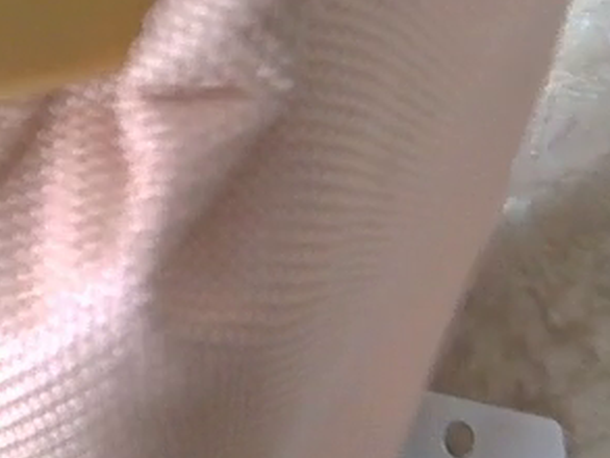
Please report the distance between the lens and the spot at (588, 396). Use cm. Leave out the unit. Answer: 15.5
Depth estimate for the spot at (219, 223), please. Use cm. Leave out the unit. Answer: 6.2
Can you see whether the spot at (327, 215) or the spot at (538, 440) is farther from the camera? Answer: spot at (538, 440)
camera to the spot at (604, 207) distance pls
Use cm. Leave out the unit. Answer: 16.2
